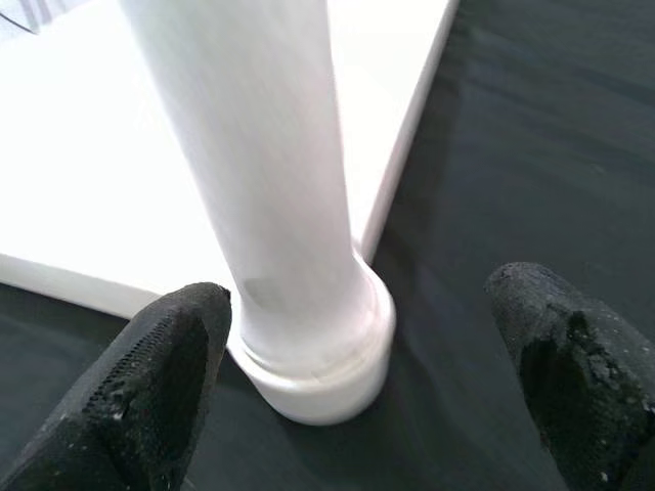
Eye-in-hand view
Query: I want to know how far the surface at (x=202, y=351) is from the camera. No need to be exact.
Result: Around 8 centimetres
Query: Find the distance between the surface at (x=623, y=353) and the surface at (x=202, y=351). No need to be exact.
Result: Around 7 centimetres
Query: Which is at a greater distance from the camera, the surface at (x=182, y=53) or the surface at (x=355, y=275)?
Result: The surface at (x=355, y=275)
